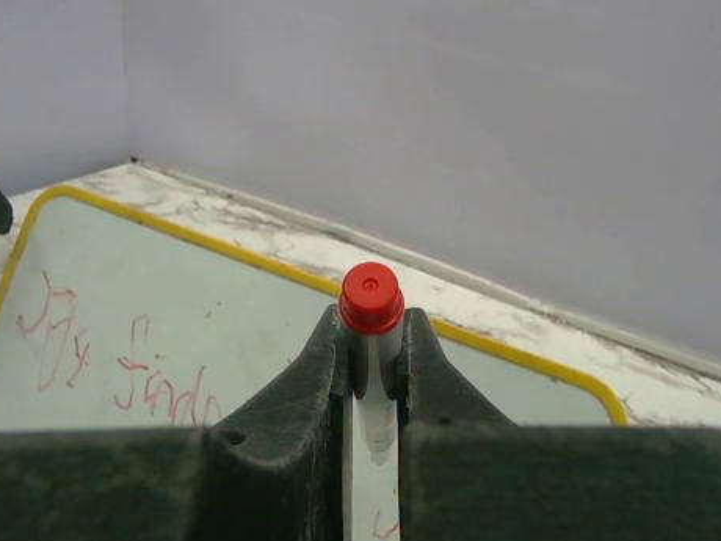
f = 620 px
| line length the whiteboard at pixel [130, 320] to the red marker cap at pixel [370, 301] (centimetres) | 22 |
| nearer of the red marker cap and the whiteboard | red marker cap |
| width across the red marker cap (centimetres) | 1 |
